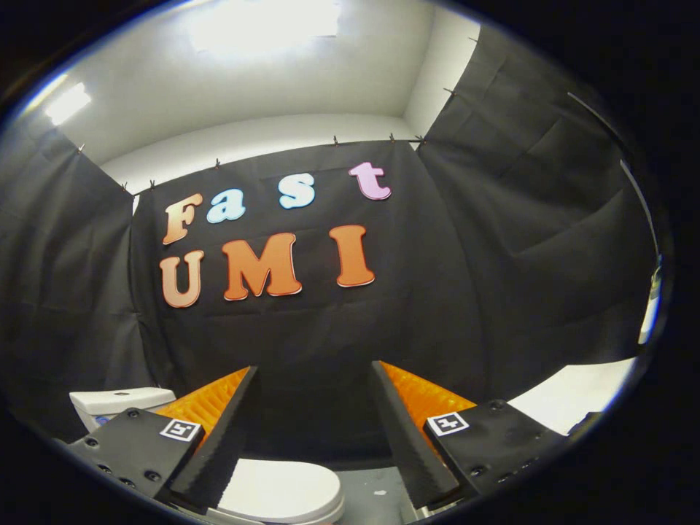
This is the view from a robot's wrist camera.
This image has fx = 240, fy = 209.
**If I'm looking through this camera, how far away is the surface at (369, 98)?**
188.9 cm.

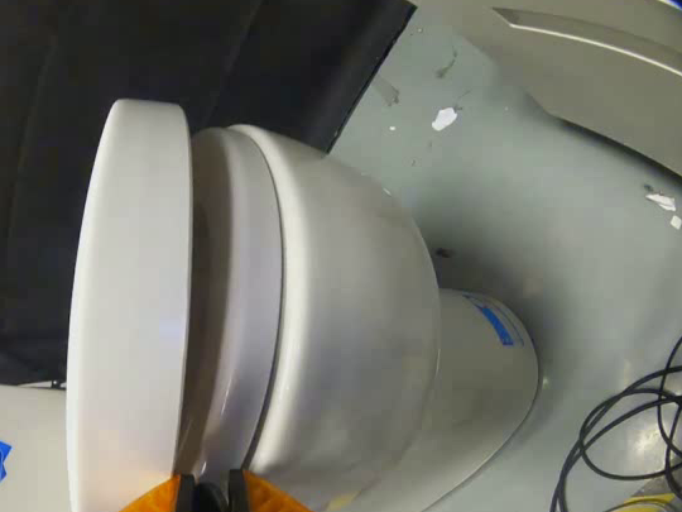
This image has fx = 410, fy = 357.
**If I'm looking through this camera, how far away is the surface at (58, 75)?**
62.2 cm.

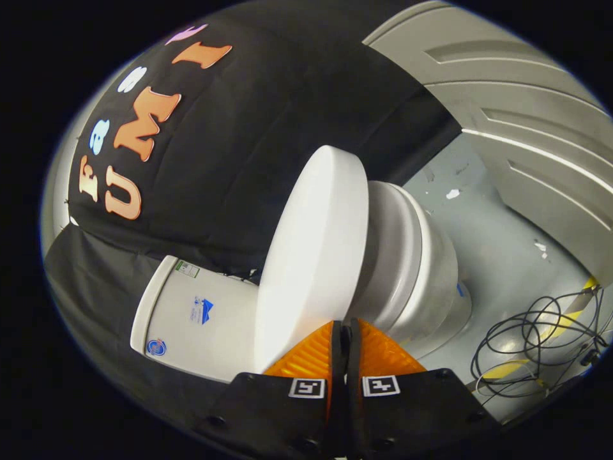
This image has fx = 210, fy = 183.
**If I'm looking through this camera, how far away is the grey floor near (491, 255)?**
39.0 cm.

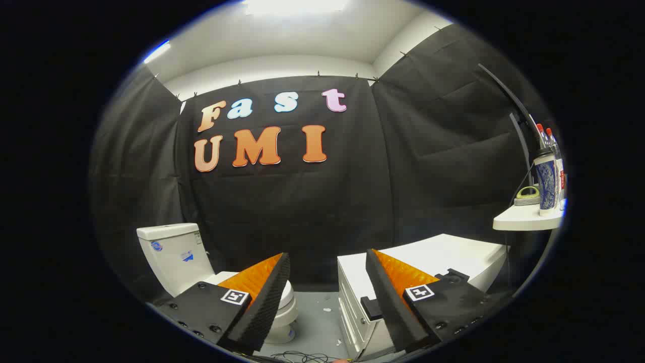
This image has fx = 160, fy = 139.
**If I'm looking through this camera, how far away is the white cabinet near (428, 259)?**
42.8 cm.

